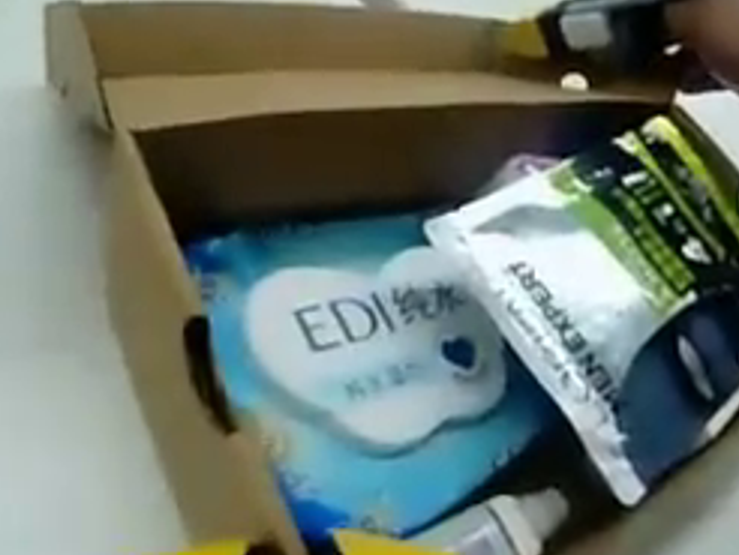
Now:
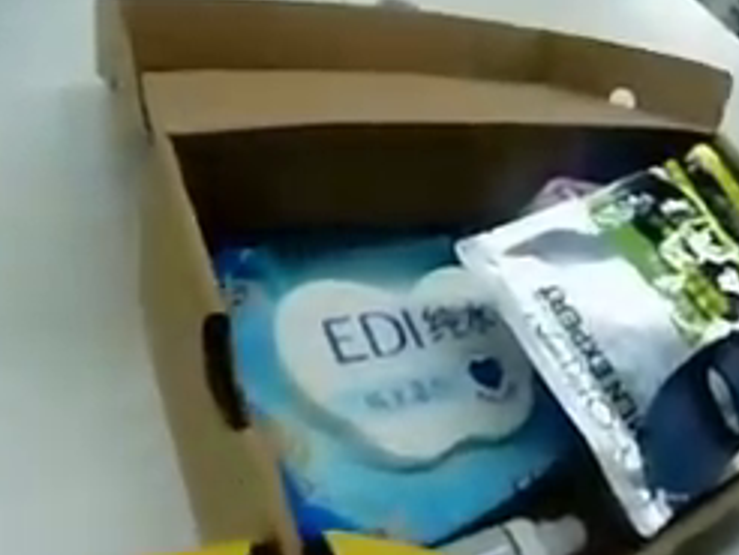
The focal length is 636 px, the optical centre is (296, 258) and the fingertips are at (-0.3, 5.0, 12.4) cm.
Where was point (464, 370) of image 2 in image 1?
[437, 351]
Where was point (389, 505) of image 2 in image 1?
[375, 493]
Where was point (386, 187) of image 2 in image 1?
[352, 170]
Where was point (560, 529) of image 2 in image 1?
[542, 502]
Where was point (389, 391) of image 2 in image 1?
[365, 377]
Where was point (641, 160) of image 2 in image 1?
[602, 133]
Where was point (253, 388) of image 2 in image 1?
[231, 382]
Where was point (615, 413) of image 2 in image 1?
[591, 386]
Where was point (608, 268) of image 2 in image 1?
[574, 242]
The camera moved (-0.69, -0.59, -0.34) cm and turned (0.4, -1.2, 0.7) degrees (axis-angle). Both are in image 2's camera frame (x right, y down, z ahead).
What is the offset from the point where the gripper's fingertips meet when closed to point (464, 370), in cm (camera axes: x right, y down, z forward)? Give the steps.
In image 1: (437, 351)
Lens distortion: too large to triangulate
Depth ≈ 21.8 cm
Right of the camera ≈ 6.0 cm
Down from the camera ≈ 4.0 cm
From the fingertips = (right, down, depth) - fingertips = (6.0, 4.0, 21.8) - (-0.3, 5.0, 12.4) = (6.3, -1.0, 9.4) cm
Between the fingers? no
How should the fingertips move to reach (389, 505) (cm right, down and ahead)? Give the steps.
In image 1: (375, 493)
Lens distortion: too large to triangulate
Depth ≈ 18.1 cm
Right of the camera ≈ 2.8 cm
Down from the camera ≈ 7.5 cm
From the fingertips = (right, down, depth) - fingertips = (2.8, 7.5, 18.1) - (-0.3, 5.0, 12.4) = (3.1, 2.5, 5.7) cm
Between the fingers? no
